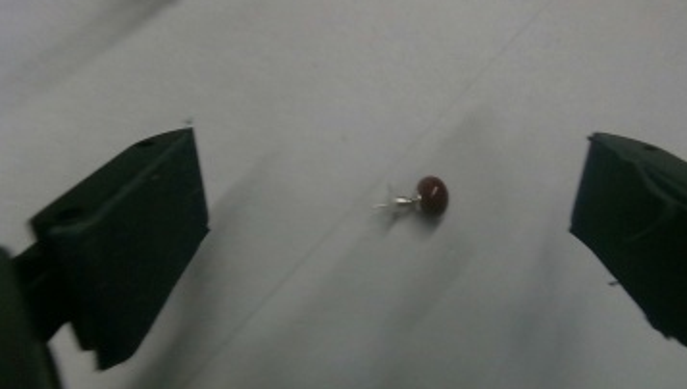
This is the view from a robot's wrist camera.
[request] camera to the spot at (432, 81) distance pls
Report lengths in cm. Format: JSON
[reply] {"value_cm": 12.9}
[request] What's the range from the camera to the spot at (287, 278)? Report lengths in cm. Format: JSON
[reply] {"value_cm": 10.7}
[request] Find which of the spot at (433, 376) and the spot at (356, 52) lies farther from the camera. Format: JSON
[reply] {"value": "spot at (356, 52)"}
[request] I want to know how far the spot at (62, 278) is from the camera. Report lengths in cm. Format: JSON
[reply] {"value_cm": 6.2}
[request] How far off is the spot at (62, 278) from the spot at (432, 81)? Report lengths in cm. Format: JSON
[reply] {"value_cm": 10.7}
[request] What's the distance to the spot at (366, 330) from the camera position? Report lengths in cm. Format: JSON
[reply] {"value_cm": 10.6}
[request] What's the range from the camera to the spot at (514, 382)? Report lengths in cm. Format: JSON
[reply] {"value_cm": 10.6}
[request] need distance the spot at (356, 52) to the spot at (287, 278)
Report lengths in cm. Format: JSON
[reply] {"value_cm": 7.1}
